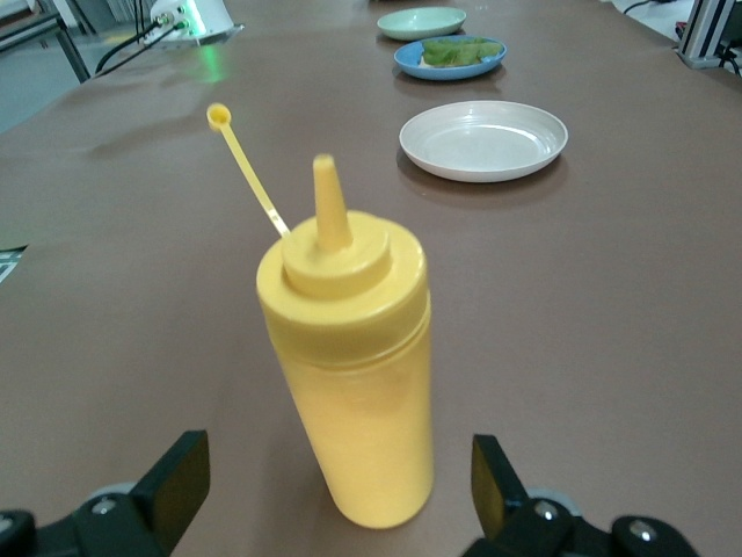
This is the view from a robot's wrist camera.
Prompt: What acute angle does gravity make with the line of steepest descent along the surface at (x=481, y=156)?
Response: 89 deg

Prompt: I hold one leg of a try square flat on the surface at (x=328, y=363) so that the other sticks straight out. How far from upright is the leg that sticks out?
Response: 87 deg

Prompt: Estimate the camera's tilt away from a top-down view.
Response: 49 deg

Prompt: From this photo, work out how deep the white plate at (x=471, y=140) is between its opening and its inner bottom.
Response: 0.8 inches

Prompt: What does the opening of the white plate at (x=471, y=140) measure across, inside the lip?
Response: 7.4 inches

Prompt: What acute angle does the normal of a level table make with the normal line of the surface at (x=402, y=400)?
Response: 89 deg

